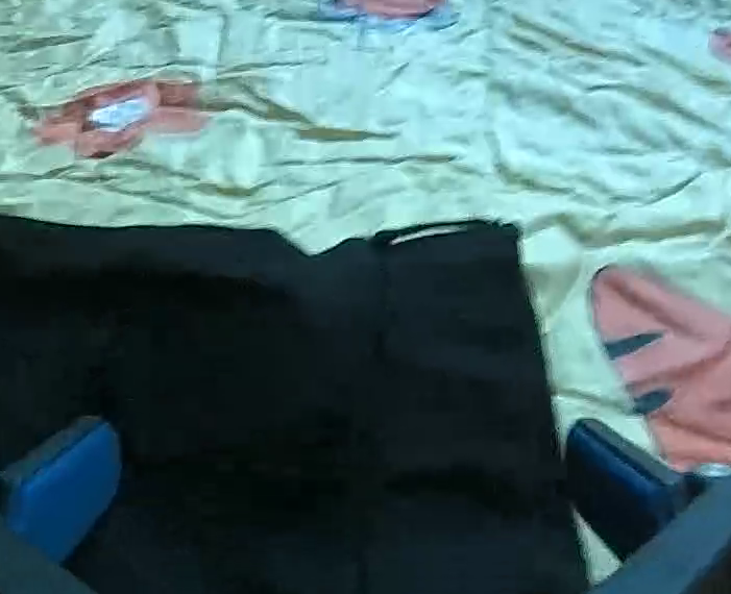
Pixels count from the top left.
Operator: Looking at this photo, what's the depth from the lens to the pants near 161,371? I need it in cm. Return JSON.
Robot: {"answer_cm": 19.6}
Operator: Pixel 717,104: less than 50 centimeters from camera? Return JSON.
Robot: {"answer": true}
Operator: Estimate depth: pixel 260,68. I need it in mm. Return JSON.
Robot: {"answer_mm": 432}
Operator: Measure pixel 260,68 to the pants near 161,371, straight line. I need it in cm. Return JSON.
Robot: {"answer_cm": 28.0}
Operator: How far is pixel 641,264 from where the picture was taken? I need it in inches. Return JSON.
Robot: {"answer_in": 11.3}
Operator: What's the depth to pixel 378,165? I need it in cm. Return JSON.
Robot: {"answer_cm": 34.8}
